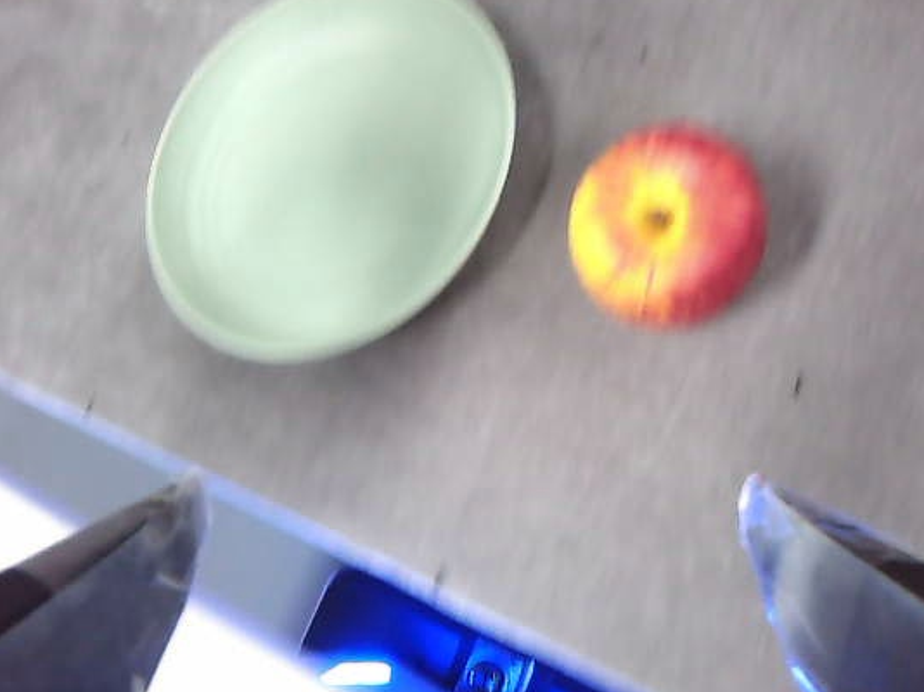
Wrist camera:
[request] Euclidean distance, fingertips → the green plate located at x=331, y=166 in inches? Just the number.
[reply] 12.1
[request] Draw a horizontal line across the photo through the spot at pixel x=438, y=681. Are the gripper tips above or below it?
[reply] above
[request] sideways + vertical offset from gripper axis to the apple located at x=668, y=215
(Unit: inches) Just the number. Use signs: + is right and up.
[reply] 2.6, 0.7
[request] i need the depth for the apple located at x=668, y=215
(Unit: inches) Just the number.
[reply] 10.7
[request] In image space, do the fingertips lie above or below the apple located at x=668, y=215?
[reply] below
